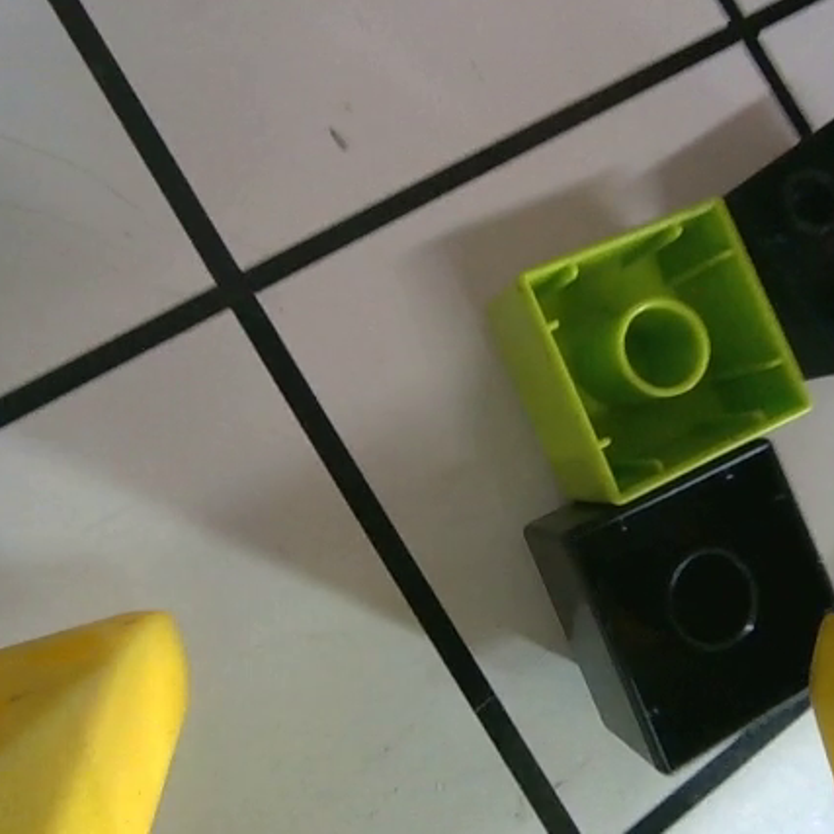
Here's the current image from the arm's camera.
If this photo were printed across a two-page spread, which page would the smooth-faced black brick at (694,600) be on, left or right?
right
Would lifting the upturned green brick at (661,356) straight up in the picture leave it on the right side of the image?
yes
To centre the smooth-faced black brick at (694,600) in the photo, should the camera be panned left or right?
right
